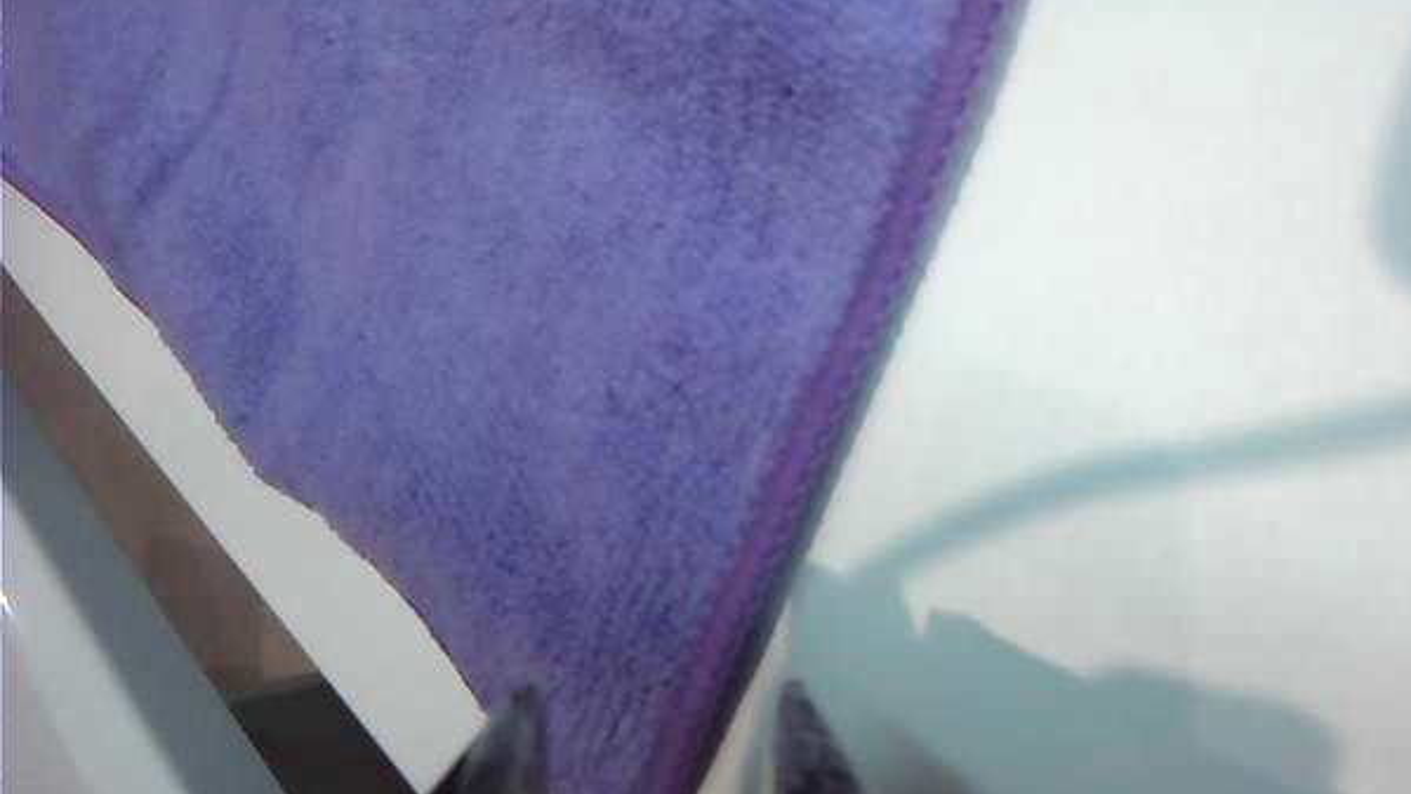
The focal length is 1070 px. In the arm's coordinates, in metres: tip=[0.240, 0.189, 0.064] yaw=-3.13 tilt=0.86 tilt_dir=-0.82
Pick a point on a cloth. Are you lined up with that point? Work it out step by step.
Cloth: pixel (545, 135)
Spot straight below the gripper: (857, 618)
Gap right in the picture ~ -0.050 m
Gap up in the picture ~ 0.059 m
Picture right, in the arm's axes = (cos(yaw), sin(yaw)) = (cos(-3.13), sin(-3.13)) = (-1.000, -0.012)
Picture up, in the arm's axes = (-sin(yaw), cos(yaw)) = (0.012, -1.000)
Move = gap right * picture right + gap up * picture up = -0.050 * (-1.000, -0.012) + 0.059 * (0.012, -1.000) = (0.051, -0.058) m
Target = tip + move = (0.240, 0.189) + (0.051, -0.058) = (0.291, 0.131) m
Distance to move = sqrt(0.051**2 + (-0.058)**2) = 0.077 m
Lined up (within 0.02 m)? 0.077 >= 0.02, so no
